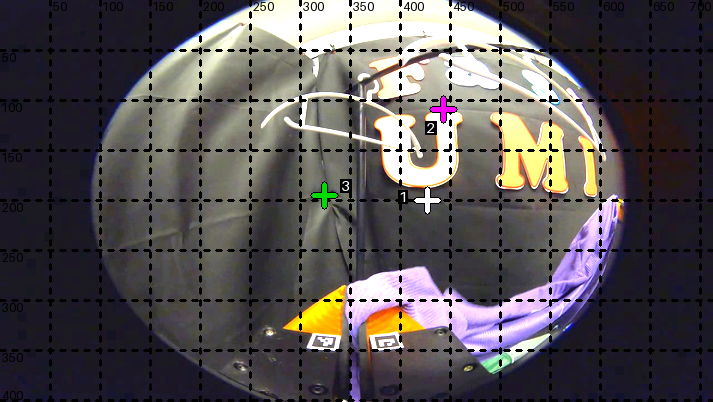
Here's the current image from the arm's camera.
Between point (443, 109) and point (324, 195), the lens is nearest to point (443, 109).
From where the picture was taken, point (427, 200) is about 61.8 centimetres away.
